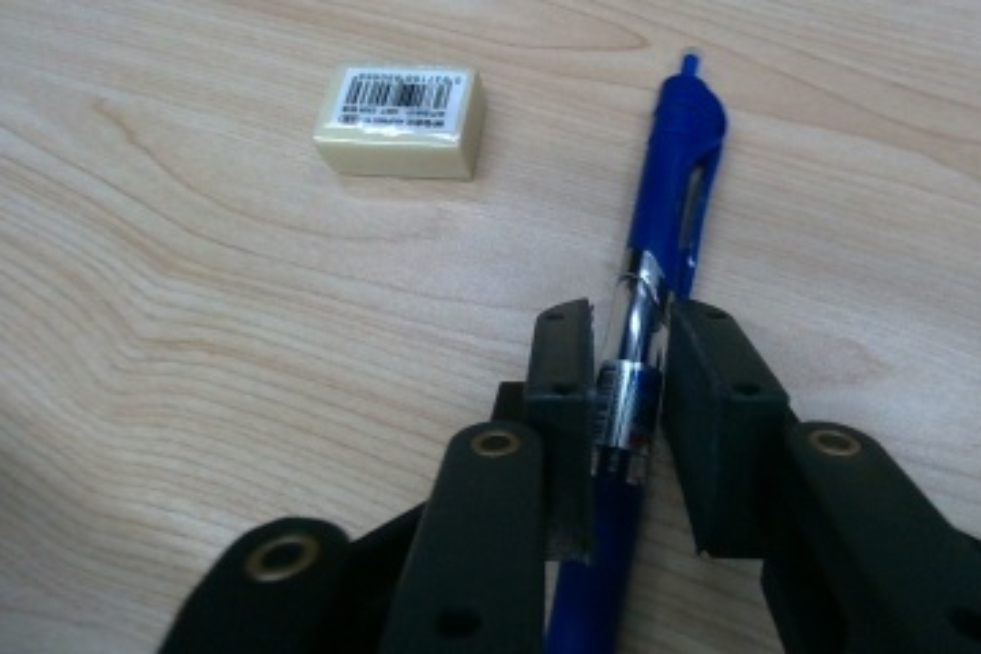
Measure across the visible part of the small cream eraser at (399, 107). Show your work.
Actual span: about 2.3 cm
Endpoints: (399, 66), (399, 175)
Span in the image = 175 - 66 = 109 px
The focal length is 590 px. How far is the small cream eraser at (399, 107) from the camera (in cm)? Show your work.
Depth = focal length * actual span / span in the image = 590 * 2.3 / 109 = 12.4 cm
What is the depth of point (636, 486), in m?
0.086
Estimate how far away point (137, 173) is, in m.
0.138
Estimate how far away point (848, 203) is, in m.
0.125
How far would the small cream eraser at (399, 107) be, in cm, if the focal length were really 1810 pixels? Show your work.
Depth = focal length * actual span / span in the image = 1810 * 2.3 / 109 = 38.2 cm
